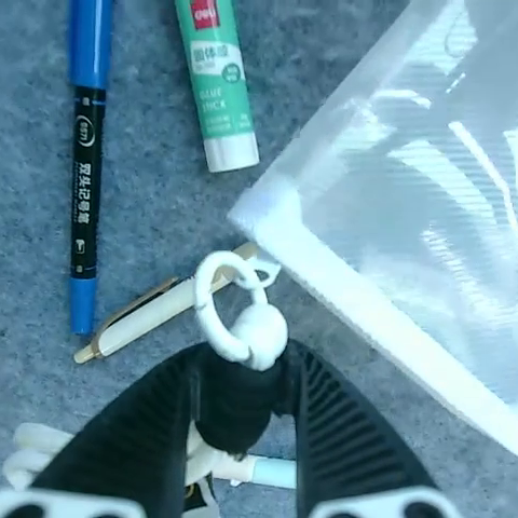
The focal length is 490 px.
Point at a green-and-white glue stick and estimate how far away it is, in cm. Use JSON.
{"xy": [216, 87], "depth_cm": 17.2}
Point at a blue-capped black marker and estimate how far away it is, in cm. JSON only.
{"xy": [86, 162], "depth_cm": 18.4}
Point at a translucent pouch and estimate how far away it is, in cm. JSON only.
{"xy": [451, 216], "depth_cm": 19.9}
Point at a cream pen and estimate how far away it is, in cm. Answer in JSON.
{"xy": [154, 317], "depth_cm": 20.5}
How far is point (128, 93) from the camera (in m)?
0.188
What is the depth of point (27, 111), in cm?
19.0
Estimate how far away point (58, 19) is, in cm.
18.1
